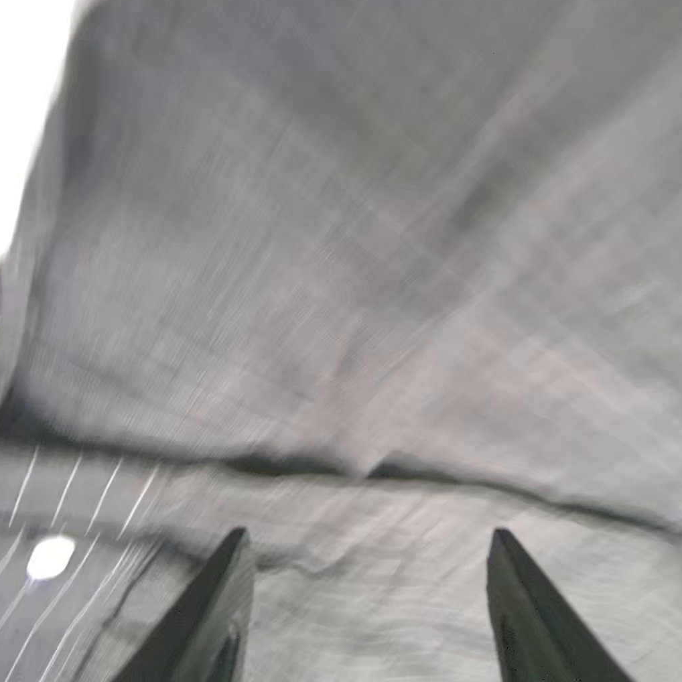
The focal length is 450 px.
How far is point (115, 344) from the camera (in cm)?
15.3
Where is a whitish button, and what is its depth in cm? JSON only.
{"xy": [51, 556], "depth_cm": 16.8}
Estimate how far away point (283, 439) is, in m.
0.182
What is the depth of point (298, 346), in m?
0.173
